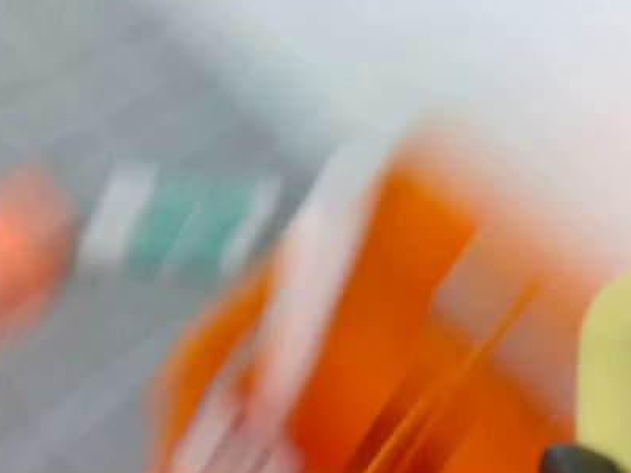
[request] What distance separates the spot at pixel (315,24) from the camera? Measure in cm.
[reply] 53.0 centimeters
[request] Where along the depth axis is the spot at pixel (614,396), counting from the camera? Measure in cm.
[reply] 11.3 centimeters
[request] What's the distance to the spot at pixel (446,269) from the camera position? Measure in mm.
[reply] 385 millimeters
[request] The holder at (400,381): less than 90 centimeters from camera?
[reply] Yep
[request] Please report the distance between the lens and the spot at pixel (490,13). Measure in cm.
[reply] 43.7 centimeters
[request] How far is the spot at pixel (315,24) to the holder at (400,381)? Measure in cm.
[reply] 22.8 centimeters
